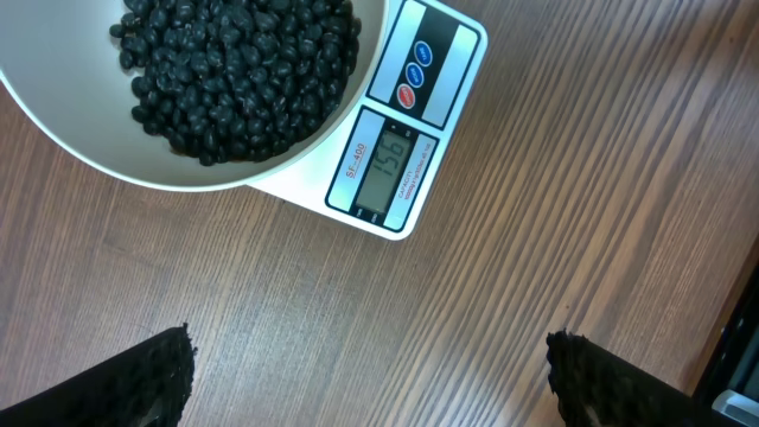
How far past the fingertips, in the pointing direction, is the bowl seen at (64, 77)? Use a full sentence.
Measured along the approach axis, the fingertips are short of the bowl seen at (64, 77) by 11.9 cm.
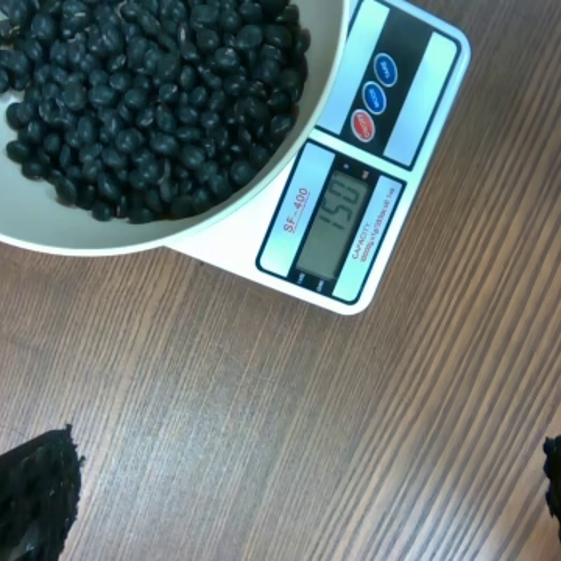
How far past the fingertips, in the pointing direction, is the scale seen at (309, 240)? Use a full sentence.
Measured along the approach axis, the fingertips are short of the scale seen at (309, 240) by 16.5 cm.
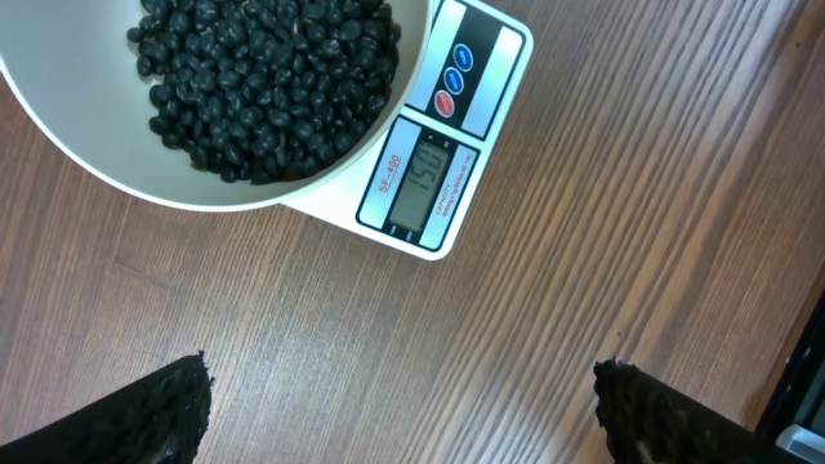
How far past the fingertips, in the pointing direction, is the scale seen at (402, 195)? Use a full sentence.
Measured along the approach axis, the fingertips are short of the scale seen at (402, 195) by 16.5 cm.
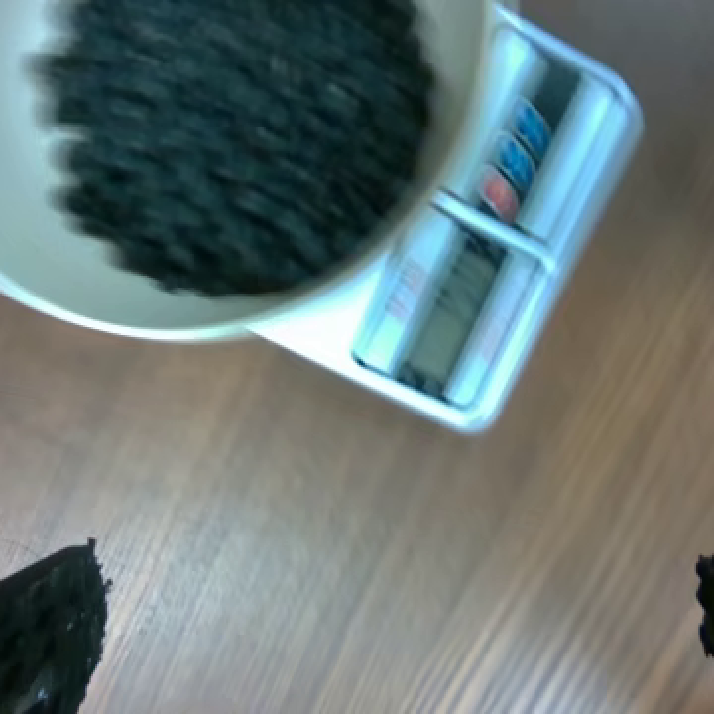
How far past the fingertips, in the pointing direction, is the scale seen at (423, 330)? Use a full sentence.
Measured along the approach axis, the fingertips are short of the scale seen at (423, 330) by 16.4 cm.
